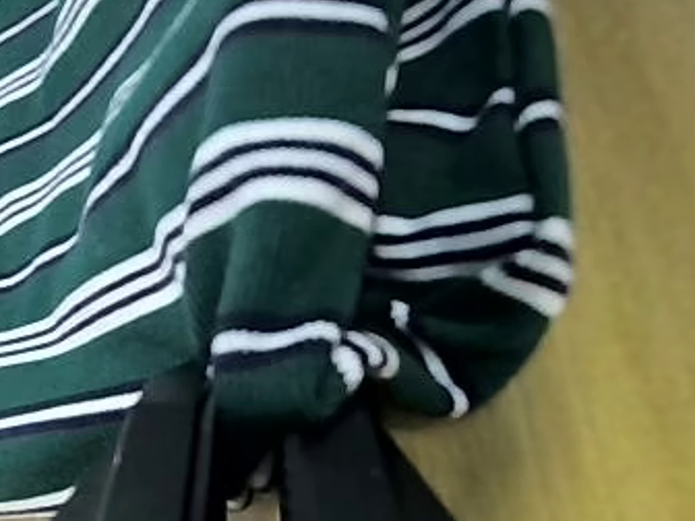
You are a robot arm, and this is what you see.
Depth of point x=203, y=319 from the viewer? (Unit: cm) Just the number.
8

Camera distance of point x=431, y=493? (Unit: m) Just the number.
0.07

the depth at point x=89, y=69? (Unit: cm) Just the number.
13

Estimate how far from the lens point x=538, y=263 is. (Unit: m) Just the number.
0.08

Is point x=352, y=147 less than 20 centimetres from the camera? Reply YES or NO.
YES.

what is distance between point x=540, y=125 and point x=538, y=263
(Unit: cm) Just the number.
2

